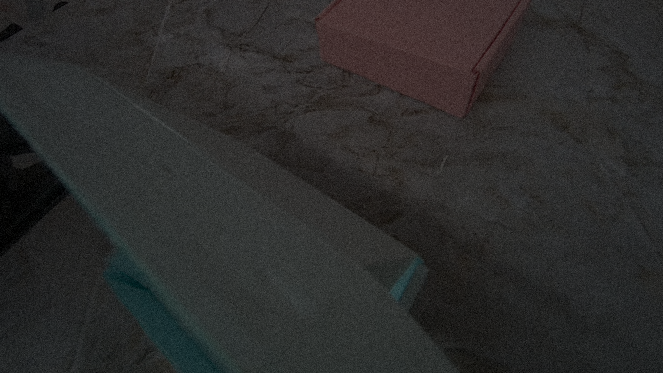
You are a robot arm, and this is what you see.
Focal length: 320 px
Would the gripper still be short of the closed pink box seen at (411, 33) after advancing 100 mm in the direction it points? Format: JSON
{"answer": true}
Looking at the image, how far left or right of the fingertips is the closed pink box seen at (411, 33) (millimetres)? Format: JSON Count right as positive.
{"right_mm": 77}
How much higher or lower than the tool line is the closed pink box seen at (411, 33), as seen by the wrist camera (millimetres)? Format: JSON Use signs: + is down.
{"down_mm": -45}
